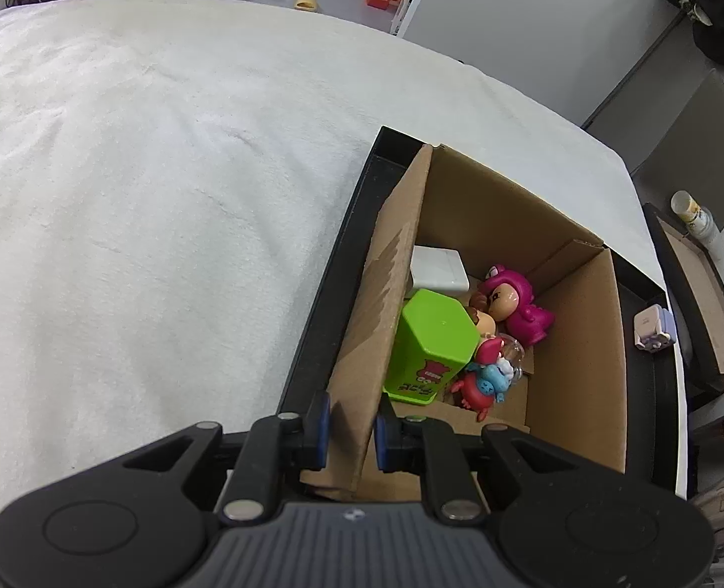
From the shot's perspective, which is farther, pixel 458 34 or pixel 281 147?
pixel 458 34

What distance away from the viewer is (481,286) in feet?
0.874

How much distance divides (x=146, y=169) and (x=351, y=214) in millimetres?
175

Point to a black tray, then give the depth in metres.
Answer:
(337,279), 0.255 metres

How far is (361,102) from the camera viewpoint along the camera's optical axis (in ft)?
1.255

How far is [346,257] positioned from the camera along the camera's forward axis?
0.267 m

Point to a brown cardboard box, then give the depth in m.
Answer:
(576, 359), 0.221 m

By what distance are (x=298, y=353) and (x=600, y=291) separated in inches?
7.98

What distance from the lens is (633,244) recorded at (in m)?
0.447

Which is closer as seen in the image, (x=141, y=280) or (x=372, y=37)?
(x=141, y=280)

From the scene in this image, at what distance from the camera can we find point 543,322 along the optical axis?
0.249 m

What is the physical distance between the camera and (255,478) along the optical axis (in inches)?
2.62

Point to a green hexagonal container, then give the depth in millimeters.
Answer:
[432,344], 186 millimeters

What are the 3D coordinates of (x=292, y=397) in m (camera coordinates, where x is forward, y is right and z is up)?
(0.208, -0.040, -0.060)

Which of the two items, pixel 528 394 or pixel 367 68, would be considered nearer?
pixel 528 394

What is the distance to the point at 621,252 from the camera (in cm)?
42.2

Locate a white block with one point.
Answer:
(439,272)

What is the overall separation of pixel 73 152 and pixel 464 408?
38.8cm

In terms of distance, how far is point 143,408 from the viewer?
7.08 inches

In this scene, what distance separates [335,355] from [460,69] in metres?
0.520

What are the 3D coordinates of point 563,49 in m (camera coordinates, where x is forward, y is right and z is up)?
(1.119, 0.832, 1.019)
